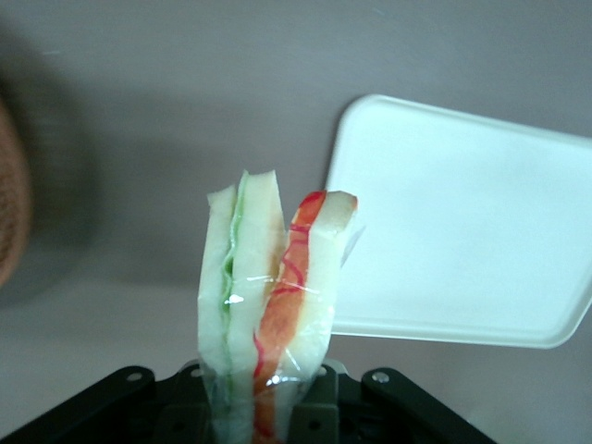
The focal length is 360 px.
Question: Say which is nearer to the lens: the surface at (327, 399) or the surface at (467, 380). Answer in a sentence.
Answer: The surface at (327, 399) is closer to the camera.

Question: Is the surface at (240, 226) further back in the scene than the surface at (325, 24)?
Answer: no

Question: The surface at (544, 360) — depth? Answer in a sentence.
Answer: It's 49.6 cm away.

